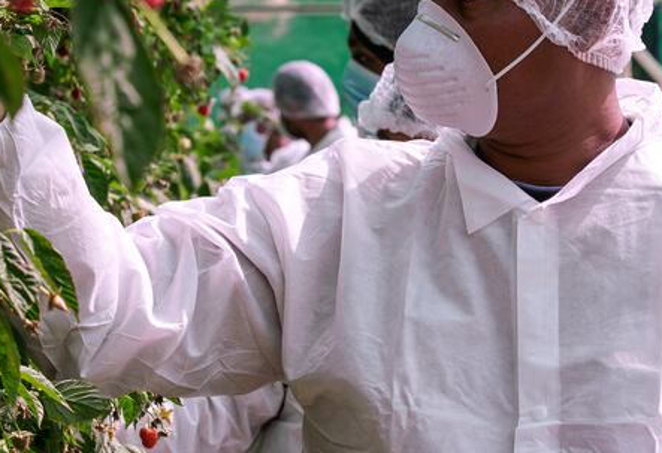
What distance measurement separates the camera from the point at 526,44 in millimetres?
2107

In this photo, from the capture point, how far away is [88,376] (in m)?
1.83

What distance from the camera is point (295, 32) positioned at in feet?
48.3

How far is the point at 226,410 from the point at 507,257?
2.74 feet

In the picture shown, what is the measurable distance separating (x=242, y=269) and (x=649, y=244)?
51cm

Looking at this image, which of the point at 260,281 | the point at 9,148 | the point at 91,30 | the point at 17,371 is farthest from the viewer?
the point at 260,281

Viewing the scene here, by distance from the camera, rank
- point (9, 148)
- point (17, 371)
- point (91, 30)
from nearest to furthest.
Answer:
point (91, 30)
point (17, 371)
point (9, 148)

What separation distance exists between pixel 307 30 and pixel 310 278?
12819mm

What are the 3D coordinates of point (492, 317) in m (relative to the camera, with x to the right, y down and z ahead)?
(0.20, 0.11, 2.03)

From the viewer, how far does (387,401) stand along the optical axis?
77.7 inches

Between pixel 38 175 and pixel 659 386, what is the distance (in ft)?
2.58

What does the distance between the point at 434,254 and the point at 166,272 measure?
36cm

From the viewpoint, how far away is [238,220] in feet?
6.66

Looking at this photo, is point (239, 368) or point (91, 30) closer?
point (91, 30)

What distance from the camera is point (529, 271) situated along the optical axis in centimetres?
202

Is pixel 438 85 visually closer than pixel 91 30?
No

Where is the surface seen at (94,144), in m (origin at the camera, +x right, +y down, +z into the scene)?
(-0.32, -0.11, 2.18)

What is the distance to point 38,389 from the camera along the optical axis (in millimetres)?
1565

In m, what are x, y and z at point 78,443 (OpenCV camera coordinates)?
(-0.32, 0.27, 2.02)

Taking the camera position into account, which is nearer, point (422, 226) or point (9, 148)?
point (9, 148)

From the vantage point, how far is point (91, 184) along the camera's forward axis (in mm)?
2111

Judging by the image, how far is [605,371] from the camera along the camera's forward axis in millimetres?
1970

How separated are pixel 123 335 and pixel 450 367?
42cm
